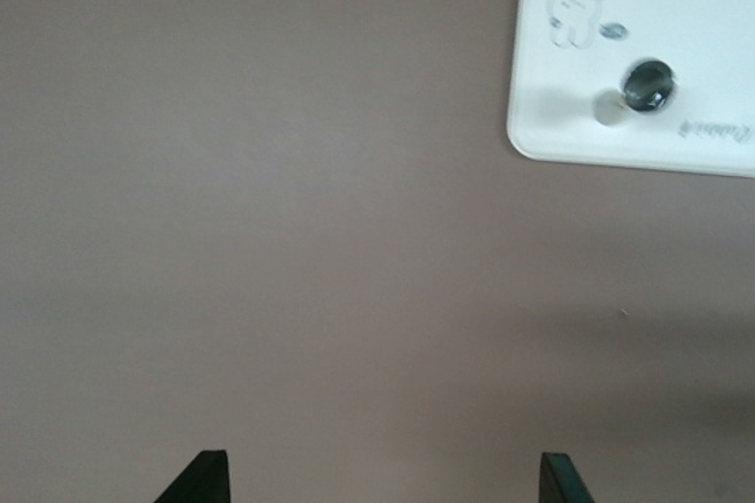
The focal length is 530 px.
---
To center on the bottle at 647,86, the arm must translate right.
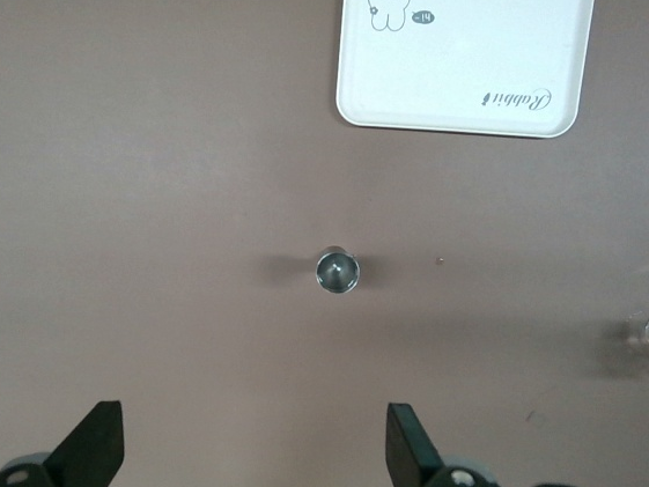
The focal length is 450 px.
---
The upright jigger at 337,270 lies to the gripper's right.
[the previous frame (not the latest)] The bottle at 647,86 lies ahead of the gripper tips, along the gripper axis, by 12.7 inches.
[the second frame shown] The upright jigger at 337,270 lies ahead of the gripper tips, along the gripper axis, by 16.7 inches.
